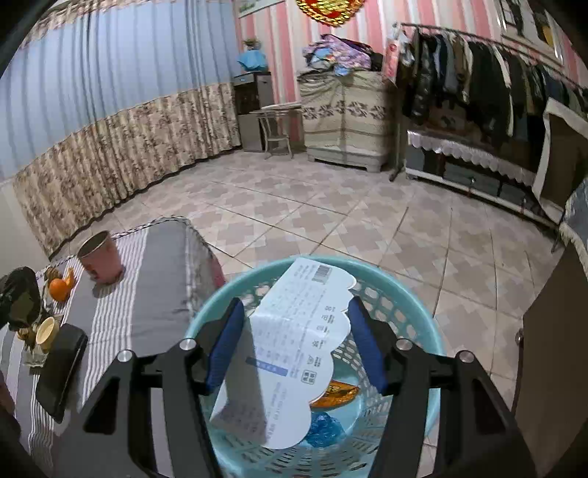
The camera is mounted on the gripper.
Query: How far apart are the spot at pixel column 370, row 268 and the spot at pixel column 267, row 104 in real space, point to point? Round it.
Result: Best guess: 271 centimetres.
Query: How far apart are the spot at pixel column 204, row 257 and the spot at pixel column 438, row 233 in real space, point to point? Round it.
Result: Best guess: 117 centimetres.
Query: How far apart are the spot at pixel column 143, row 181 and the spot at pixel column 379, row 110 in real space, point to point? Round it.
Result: Best guess: 242 centimetres.
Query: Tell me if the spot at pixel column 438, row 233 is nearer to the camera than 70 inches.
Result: yes
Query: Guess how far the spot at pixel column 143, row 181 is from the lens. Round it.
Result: The camera is 203 centimetres from the spot at pixel column 143, row 181.
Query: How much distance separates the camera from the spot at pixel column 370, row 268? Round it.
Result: I'd say 24 centimetres.
